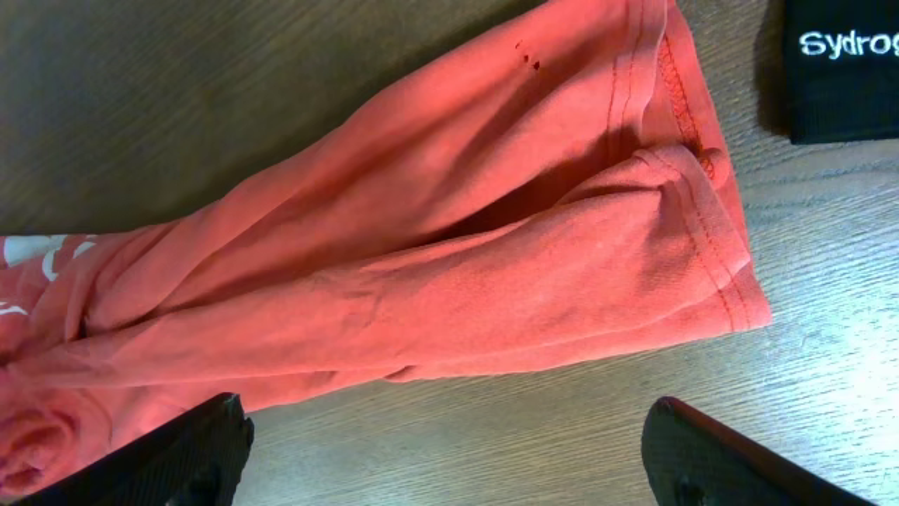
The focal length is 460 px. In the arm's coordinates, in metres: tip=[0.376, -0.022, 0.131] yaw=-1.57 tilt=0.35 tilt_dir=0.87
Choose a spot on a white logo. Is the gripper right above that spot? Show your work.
White logo: pixel (819, 42)
Where the gripper would land: (511, 287)
Gap right in the image ≈ 0.108 m
Gap up in the image ≈ 0.096 m
Image right, in the arm's axes = (cos(yaw), sin(yaw)) = (cos(-1.57), sin(-1.57)) = (0.001, -1.000)
Image up, in the arm's axes = (-sin(yaw), cos(yaw)) = (1.000, 0.001)
Move = gap right * image right + gap up * image up = 0.108 * (0.001, -1.000) + 0.096 * (1.000, 0.001) = (0.096, -0.108) m
Goal = tip + move = (0.376, -0.022) + (0.096, -0.108) = (0.472, -0.130) m
Distance to move = sqrt(0.096^2 + (-0.108)^2) = 0.144 m
Lined up (within 0.02 m)? 0.144 >= 0.02, so no
